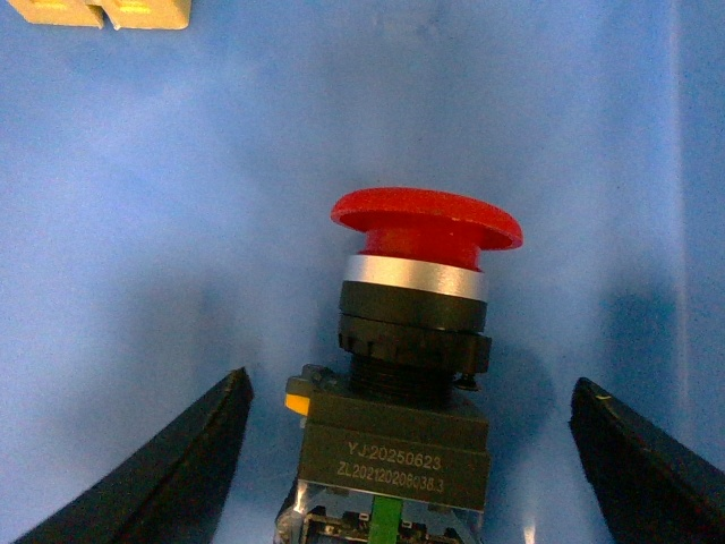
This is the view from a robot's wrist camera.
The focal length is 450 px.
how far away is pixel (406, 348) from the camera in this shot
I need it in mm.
Approx. 77 mm
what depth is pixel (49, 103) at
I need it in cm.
Approx. 11.8 cm
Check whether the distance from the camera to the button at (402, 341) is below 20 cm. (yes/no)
Yes
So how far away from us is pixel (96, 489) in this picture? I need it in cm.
Approx. 6.5 cm
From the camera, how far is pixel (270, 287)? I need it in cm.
Approx. 11.1 cm
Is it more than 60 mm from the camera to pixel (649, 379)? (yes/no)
Yes
